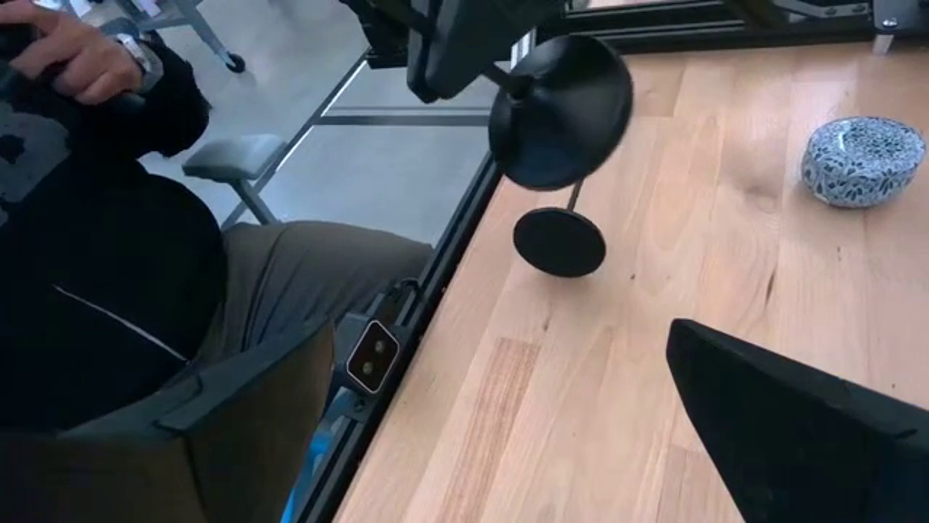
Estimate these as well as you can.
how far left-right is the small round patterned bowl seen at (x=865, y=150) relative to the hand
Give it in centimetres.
right 25.3 cm

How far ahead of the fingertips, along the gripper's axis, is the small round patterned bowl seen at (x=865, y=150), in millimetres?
roughly 216 mm

